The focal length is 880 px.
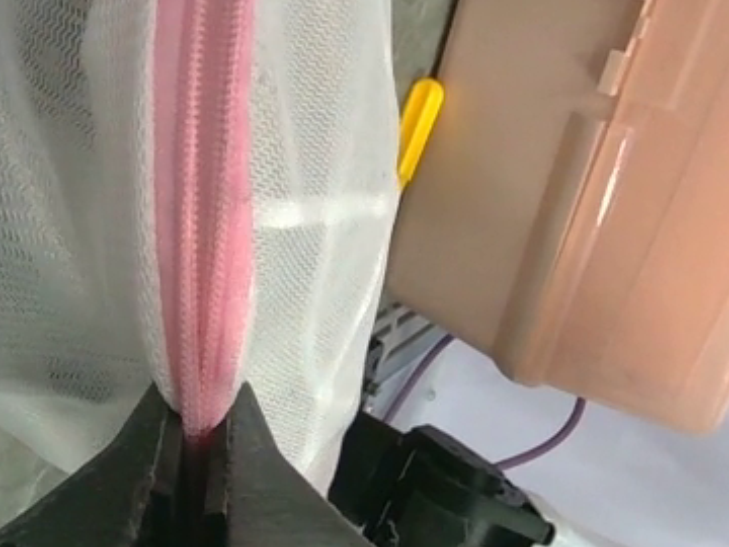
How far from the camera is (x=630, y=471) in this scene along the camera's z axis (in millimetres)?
753

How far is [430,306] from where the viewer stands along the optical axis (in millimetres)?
541

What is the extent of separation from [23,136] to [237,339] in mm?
47

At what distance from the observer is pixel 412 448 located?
0.49 meters

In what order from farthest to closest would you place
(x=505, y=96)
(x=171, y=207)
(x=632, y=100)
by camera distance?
1. (x=505, y=96)
2. (x=632, y=100)
3. (x=171, y=207)

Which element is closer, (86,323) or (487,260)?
(86,323)

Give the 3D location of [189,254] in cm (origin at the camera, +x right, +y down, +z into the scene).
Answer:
(-2.3, -0.3, 11.3)

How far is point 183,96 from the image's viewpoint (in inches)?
4.33

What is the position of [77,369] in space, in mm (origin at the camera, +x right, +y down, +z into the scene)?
(-48, 16, 142)

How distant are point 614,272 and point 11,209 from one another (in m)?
0.40

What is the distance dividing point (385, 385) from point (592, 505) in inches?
9.25

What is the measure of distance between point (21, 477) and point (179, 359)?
0.24 metres

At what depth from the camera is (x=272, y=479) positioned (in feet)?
0.31

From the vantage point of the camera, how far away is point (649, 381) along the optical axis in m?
0.50

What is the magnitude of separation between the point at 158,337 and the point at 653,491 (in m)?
0.70

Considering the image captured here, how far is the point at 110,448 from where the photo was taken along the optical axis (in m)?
0.10

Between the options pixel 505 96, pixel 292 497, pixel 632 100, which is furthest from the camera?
pixel 505 96

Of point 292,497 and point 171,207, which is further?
point 171,207

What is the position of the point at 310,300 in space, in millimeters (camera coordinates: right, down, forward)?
(-10, 5, 158)

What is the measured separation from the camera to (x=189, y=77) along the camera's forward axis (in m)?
0.11

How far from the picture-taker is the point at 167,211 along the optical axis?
0.11m

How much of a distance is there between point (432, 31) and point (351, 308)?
0.34 metres

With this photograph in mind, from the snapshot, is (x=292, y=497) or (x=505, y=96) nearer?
(x=292, y=497)
